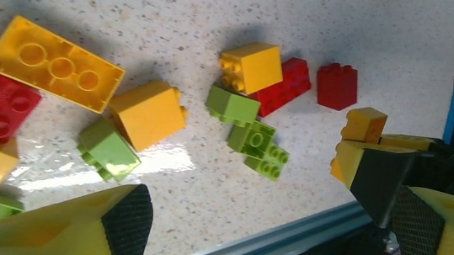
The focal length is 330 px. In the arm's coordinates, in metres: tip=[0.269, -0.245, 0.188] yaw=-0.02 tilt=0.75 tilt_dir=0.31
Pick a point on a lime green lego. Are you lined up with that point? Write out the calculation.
Lime green lego: pixel (104, 149)
Where the gripper would land if it went straight down: (114, 91)
Offset right in the picture ≈ -0.012 m
Offset up in the picture ≈ -0.033 m
Picture right, in the arm's axes = (cos(yaw), sin(yaw)) = (cos(-0.02), sin(-0.02)) = (1.000, -0.020)
Picture up, in the arm's axes = (-sin(yaw), cos(yaw)) = (0.020, 1.000)
Move = offset right * picture right + offset up * picture up = -0.012 * (1.000, -0.020) + (-0.033) * (0.020, 1.000) = (-0.013, -0.033) m
Goal = tip + move = (0.269, -0.245) + (-0.013, -0.033) = (0.256, -0.278) m
Length of the move = sqrt((-0.013)^2 + (-0.033)^2) = 0.035 m
Lined up (within 0.02 m)? 0.035 >= 0.02, so no
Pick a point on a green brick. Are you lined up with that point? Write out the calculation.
Green brick: pixel (249, 140)
Where the gripper would land if it went straight down: (114, 91)
Offset right in the picture ≈ 0.106 m
Offset up in the picture ≈ -0.065 m
Picture right, in the arm's axes = (cos(yaw), sin(yaw)) = (cos(-0.02), sin(-0.02)) = (1.000, -0.020)
Picture up, in the arm's axes = (-sin(yaw), cos(yaw)) = (0.020, 1.000)
Move = offset right * picture right + offset up * picture up = 0.106 * (1.000, -0.020) + (-0.065) * (0.020, 1.000) = (0.105, -0.067) m
Goal = tip + move = (0.269, -0.245) + (0.105, -0.067) = (0.374, -0.312) m
Length of the move = sqrt(0.105^2 + (-0.067)^2) = 0.125 m
Lined up (within 0.02 m)? 0.125 >= 0.02, so no
